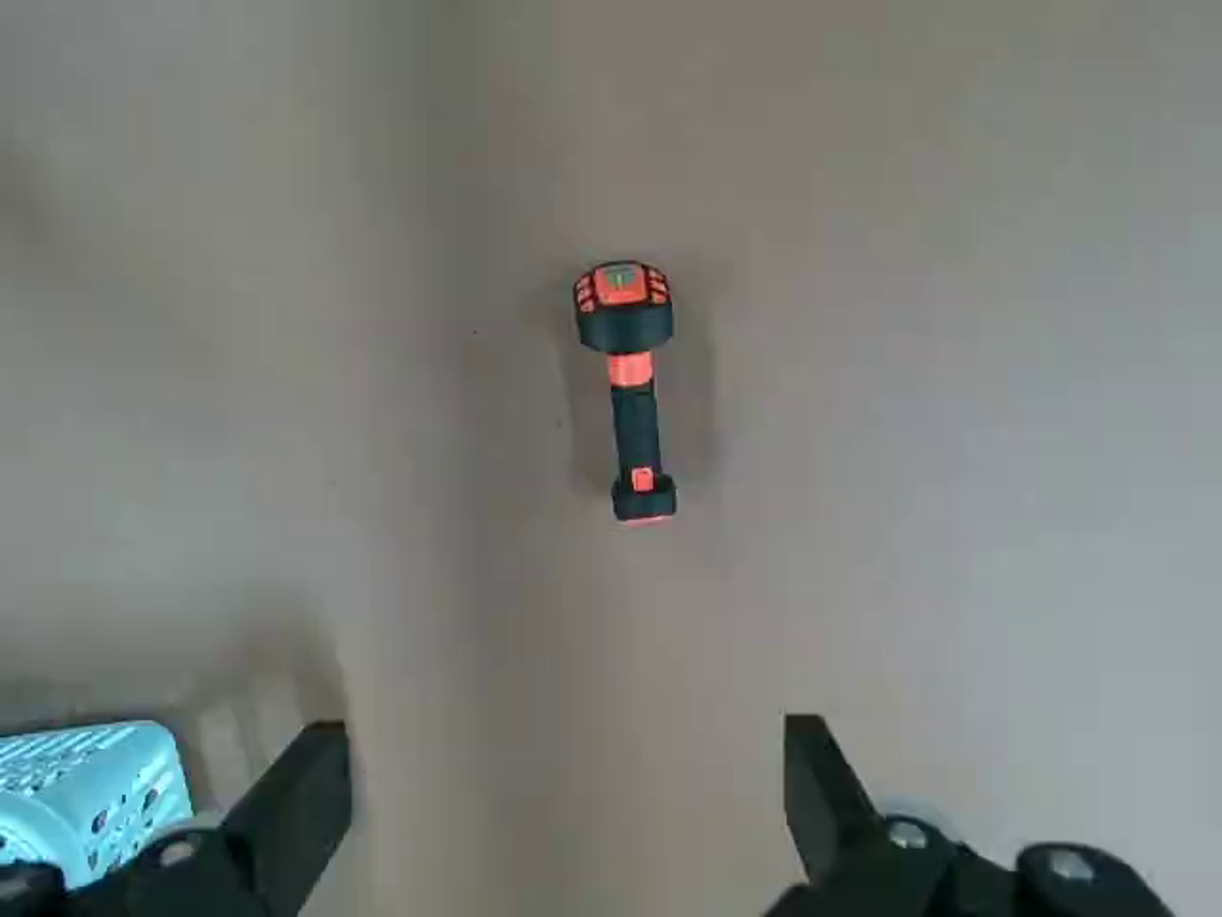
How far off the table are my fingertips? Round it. 45 centimeters
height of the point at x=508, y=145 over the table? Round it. 0 centimeters
